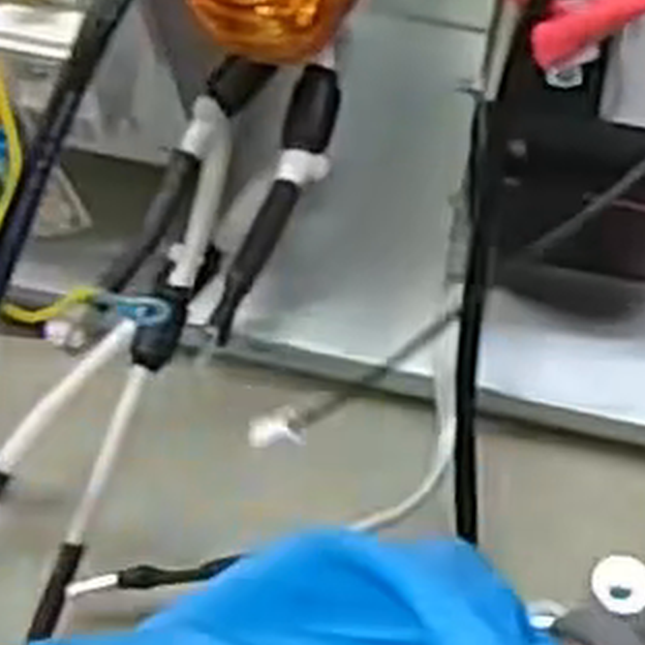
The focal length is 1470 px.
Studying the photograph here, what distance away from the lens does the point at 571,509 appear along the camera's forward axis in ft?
1.707

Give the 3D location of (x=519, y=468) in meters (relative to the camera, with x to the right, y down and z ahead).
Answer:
(0.071, 0.052, 0.525)

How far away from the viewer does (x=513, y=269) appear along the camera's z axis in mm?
553

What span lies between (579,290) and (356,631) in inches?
8.14

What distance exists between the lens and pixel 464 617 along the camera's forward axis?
15.43 inches

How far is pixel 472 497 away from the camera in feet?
1.643

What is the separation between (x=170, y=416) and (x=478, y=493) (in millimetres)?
121

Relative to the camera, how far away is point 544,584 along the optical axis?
51.2 cm

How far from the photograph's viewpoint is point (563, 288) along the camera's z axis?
55.5 centimetres

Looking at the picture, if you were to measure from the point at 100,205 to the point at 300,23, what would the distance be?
0.454ft

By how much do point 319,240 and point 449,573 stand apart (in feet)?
1.056

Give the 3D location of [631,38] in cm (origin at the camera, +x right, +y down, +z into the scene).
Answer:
(10.5, -9.7, 49.6)

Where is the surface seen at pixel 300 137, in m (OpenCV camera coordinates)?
(-0.006, -0.056, 0.442)

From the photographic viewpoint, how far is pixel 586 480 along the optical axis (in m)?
0.523

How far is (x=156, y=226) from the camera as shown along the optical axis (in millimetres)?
452

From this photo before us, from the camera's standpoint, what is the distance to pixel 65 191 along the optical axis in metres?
0.480
